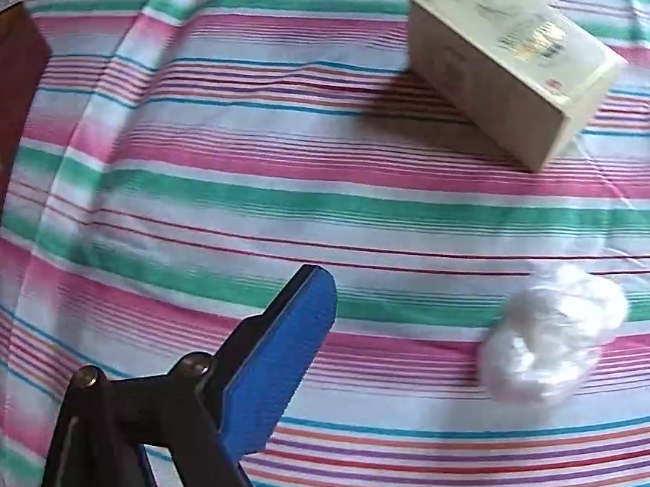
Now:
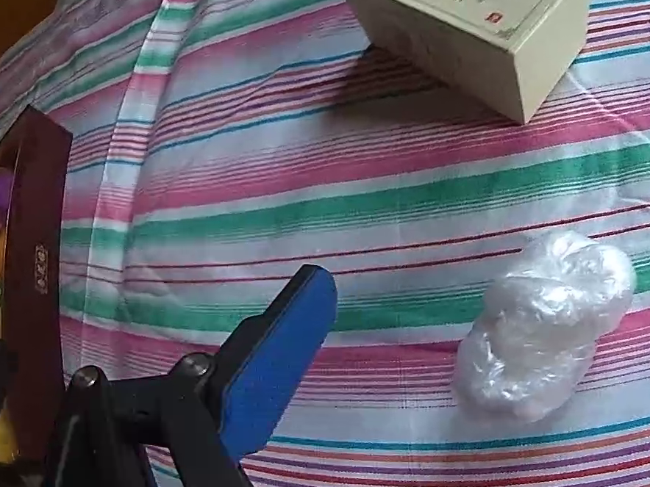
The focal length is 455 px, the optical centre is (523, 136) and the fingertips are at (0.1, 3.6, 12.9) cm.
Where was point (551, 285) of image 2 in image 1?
[575, 299]
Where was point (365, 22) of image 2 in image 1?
[415, 48]
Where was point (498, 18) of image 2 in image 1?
[556, 85]
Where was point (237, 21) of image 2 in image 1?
[271, 2]
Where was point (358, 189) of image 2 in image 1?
[381, 194]
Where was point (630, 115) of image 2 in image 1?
[621, 185]
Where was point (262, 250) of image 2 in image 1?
[272, 229]
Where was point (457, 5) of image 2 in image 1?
[522, 63]
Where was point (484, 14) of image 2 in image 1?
[545, 78]
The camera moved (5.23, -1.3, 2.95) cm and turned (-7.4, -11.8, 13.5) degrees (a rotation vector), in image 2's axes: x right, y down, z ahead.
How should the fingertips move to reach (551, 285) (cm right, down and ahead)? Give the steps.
Match in image 1: (575, 299)
Lens distortion: small
Corrected for the turn = (575, 299) rotated by (7.4, 11.8, -13.5) degrees = (700, 215)
Shift in x = 700 - 551 = 149 px
Pixels from centre = 700 - 523 = 177 px
Depth = (focal length * move right - pixels from centre * move ahead) / shift = (455 * 5.23 - 177 * 2.95) / 149 = (2379.65 - 522.15) / 149 = 1857.5 / 149 = 12.5 cm
Right of the camera: about 0.8 cm
Down from the camera: about 4.3 cm
Offset = (right, down, depth) - fingertips = (0.8, 4.3, 12.5) - (0.1, 3.6, 12.9) = (0.7, 0.7, -0.4) cm
Between the fingers? yes
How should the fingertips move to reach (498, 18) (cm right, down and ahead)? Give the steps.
Match in image 1: (556, 85)
Lens distortion: small
Corrected for the turn = (556, 85) rotated by (7.4, 11.8, -13.5) degrees = (633, 4)
Shift in x = 633 - 498 = 135 px
Pixels from centre = 633 - 523 = 110 px
Depth = (focal length * move right - pixels from centre * move ahead) / shift = (455 * 5.23 - 110 * 2.95) / 135 = (2379.65 - 324.5) / 135 = 2055.15 / 135 = 15.2 cm
Right of the camera = (x - centre x) * depth / focal length = (498 - 523) * 15.2 / 455 = -0.8 cm
Down from the camera = (y - centre y) * depth / focal length = (18 - 136) * 15.2 / 455 = -3.9 cm
Offset = (right, down, depth) - fingertips = (-0.8, -3.9, 15.2) - (0.1, 3.6, 12.9) = (-0.9, -7.5, 2.3) cm
Between the fingers? no
